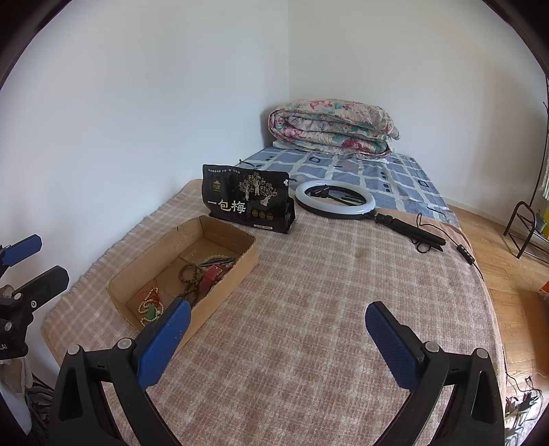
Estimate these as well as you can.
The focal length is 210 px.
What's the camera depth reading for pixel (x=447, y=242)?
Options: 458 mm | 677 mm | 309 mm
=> 458 mm
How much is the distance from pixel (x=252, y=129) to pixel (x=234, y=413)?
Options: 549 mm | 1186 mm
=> 1186 mm
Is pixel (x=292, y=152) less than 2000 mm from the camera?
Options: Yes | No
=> Yes
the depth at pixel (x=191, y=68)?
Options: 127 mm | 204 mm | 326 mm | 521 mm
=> 521 mm
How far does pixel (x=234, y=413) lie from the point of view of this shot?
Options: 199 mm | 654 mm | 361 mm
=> 199 mm
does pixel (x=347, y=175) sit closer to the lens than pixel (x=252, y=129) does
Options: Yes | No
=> Yes
